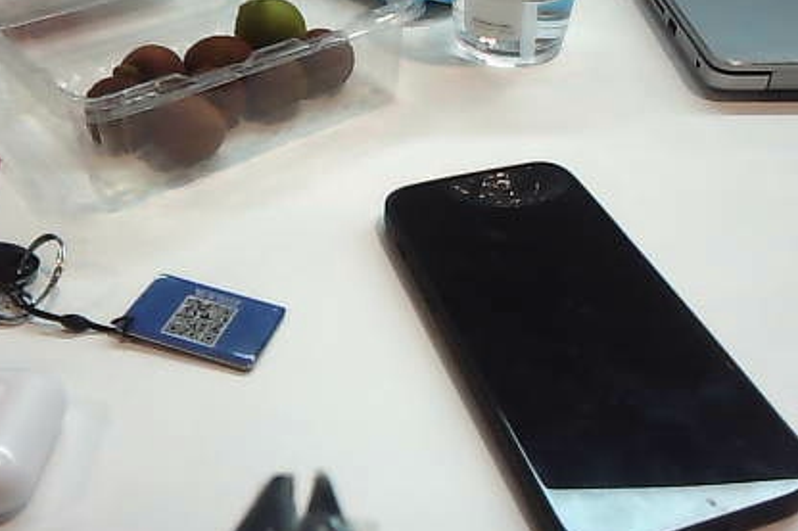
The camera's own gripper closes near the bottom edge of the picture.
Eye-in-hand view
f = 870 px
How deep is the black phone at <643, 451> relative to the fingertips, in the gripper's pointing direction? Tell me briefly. 11.2 centimetres.
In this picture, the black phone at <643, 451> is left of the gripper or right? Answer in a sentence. I'm going with right.
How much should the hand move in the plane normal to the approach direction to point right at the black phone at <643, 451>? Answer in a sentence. Shift 8.1 centimetres to the right and 11.2 centimetres down.
